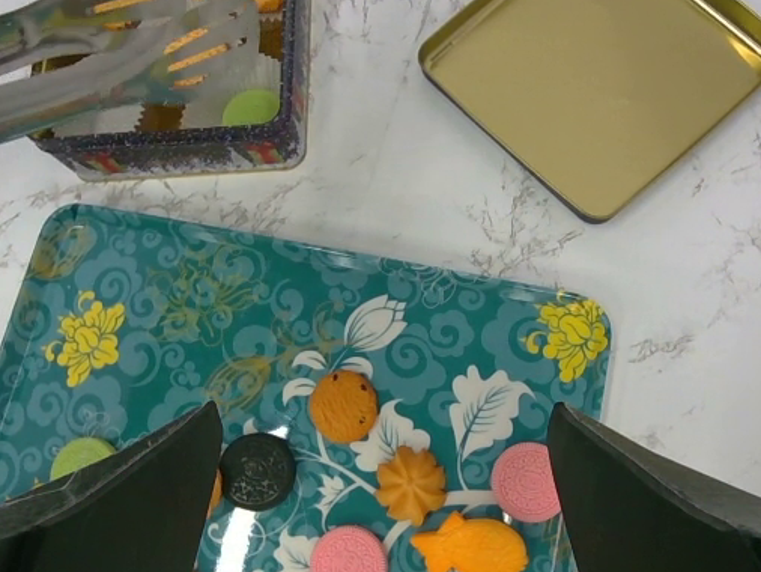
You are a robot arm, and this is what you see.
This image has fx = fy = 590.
Trimming one side off the image so that the teal flowered tray @ 148,316 stays in, which side goes, the right or left?
right
If the image gets a direction arrow showing which way the green round @ 81,452 must move to reach the gripper, does it point left or right?
right
